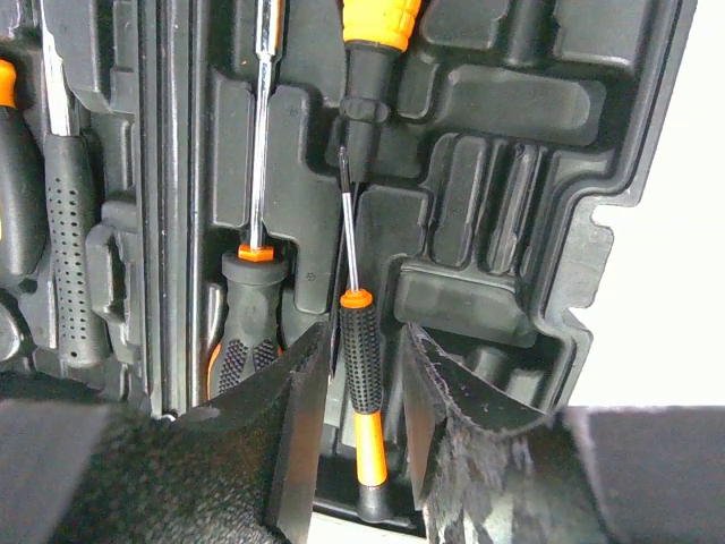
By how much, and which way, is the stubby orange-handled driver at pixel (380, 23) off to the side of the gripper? 0.4 cm right.
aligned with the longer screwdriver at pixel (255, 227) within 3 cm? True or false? False.
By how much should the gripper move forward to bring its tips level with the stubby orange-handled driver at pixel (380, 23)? About 5.8 cm.
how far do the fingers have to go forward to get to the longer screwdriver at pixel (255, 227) About 3.7 cm.
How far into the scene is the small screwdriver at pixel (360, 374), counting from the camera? About 15.7 cm.
